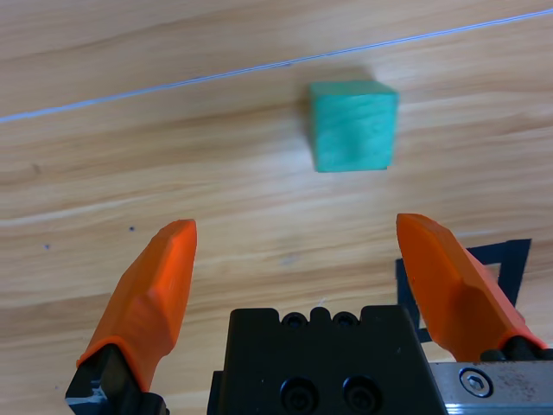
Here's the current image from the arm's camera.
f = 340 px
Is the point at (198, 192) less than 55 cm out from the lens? Yes
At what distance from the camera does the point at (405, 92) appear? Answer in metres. 0.201 m
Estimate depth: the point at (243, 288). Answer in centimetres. 27.4 cm
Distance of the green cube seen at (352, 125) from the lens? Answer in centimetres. 17.0 cm
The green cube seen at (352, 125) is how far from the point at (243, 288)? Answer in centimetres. 16.1 cm
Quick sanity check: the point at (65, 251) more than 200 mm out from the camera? Yes
